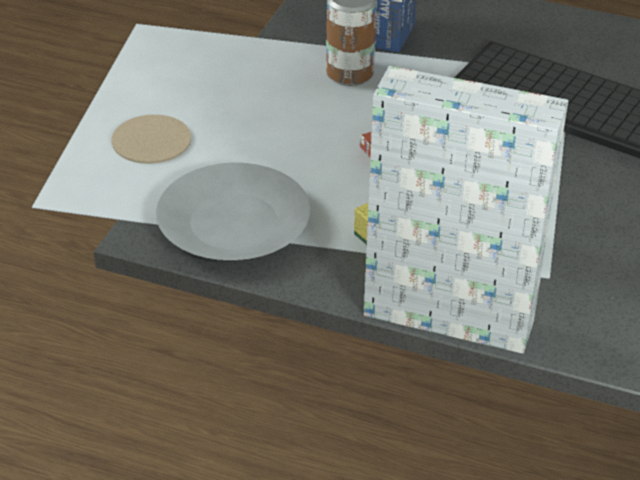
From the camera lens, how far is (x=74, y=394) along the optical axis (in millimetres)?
2600

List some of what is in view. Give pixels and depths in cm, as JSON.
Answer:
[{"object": "box", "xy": [459, 205], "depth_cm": 137.0}, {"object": "can", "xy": [350, 41], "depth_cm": 180.5}]

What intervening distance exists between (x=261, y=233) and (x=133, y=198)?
173 mm

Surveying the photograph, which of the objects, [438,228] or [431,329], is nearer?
[438,228]

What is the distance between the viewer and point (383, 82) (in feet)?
4.38

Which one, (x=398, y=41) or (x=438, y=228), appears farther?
(x=398, y=41)

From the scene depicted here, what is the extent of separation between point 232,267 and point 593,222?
1.441ft

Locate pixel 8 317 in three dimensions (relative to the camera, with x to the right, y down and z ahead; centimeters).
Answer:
(-63.2, 15.7, 276.0)

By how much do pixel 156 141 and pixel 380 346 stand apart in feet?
3.51

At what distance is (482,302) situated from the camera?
1.44 m

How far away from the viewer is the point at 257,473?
2.46m

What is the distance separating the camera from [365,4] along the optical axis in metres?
1.78

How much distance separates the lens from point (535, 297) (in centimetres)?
145.8

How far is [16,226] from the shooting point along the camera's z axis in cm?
297.8

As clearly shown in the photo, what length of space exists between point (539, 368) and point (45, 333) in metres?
1.49

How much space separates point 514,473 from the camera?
246.4 centimetres

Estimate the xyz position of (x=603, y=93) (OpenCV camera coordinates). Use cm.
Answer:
(37.9, -19.6, 181.8)
